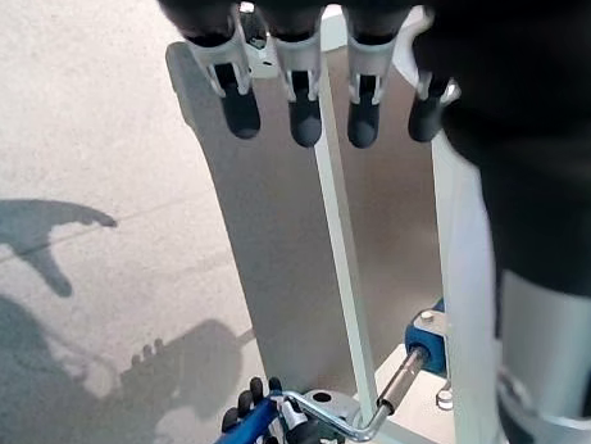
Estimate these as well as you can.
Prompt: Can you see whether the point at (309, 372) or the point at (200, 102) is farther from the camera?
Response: the point at (309, 372)

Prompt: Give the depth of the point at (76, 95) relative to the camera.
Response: 0.559 metres

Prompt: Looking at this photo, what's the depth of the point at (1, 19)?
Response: 0.511 metres

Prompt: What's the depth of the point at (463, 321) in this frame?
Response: 0.321 metres

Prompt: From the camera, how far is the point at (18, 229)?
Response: 0.528 metres

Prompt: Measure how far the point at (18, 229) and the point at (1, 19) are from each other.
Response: 0.230 metres

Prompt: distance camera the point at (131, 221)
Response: 0.605 metres

